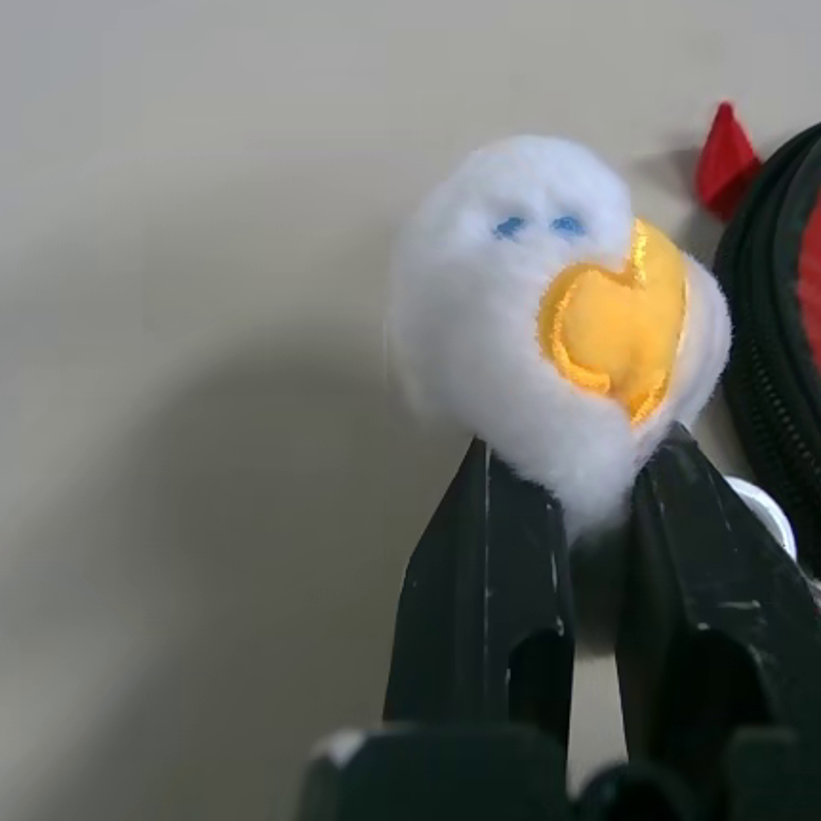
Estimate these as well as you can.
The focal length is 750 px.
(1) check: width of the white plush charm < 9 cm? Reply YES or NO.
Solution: YES
